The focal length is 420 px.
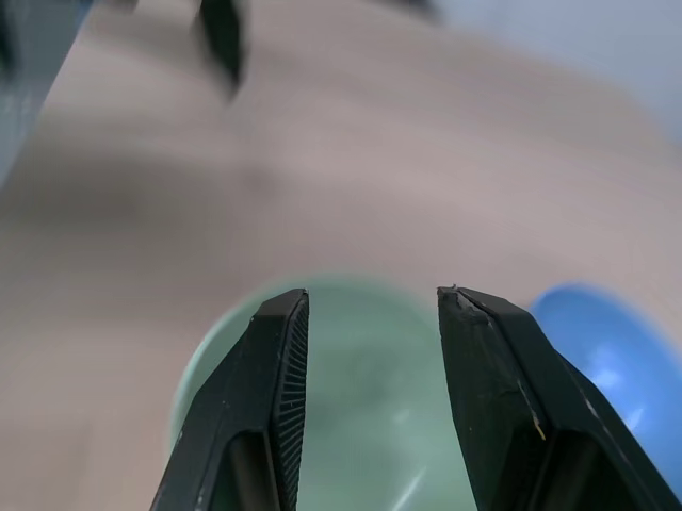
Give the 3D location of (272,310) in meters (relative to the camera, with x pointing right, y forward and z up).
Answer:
(-0.012, 0.082, -0.011)

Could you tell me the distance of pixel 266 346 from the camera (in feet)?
0.231

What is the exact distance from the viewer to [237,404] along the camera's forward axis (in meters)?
0.062

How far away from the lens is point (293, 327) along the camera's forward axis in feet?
0.253

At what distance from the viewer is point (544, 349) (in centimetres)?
6.5

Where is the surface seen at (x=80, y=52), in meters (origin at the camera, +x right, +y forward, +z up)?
(-0.187, 0.307, 0.148)

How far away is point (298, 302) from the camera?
3.51 inches

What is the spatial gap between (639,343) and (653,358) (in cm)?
1.2

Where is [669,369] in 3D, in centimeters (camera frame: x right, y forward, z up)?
(22.0, 27.0, -7.7)

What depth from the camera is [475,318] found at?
7.5 centimetres

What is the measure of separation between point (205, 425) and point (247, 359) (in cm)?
1.2

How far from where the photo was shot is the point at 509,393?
0.200 feet

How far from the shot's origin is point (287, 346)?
0.072 meters

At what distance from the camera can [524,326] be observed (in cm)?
7.0
